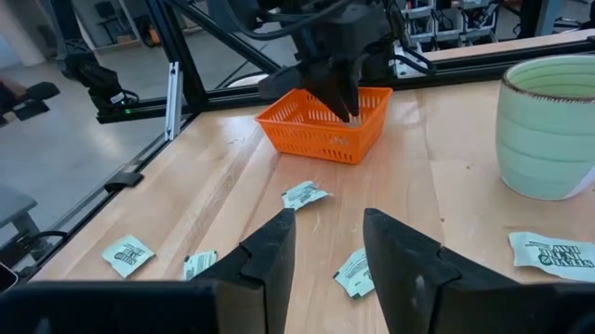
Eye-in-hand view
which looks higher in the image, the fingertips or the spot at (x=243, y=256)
the fingertips
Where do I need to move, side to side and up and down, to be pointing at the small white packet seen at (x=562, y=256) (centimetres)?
right: 18.2 cm / down: 8.1 cm
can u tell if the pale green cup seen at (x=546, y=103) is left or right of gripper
right
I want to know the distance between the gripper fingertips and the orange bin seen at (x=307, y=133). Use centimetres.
26.5 cm
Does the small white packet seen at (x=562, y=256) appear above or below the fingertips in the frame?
below
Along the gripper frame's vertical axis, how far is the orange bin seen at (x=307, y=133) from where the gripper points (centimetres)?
down: 3.3 cm
